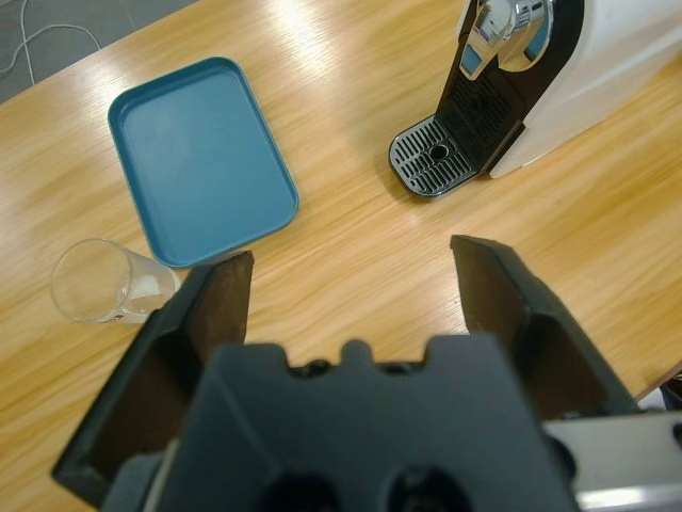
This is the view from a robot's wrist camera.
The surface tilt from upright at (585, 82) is 2 deg.
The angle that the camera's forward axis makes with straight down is 14 deg.
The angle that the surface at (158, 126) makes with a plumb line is 90 deg.
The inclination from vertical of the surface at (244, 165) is 90 deg.
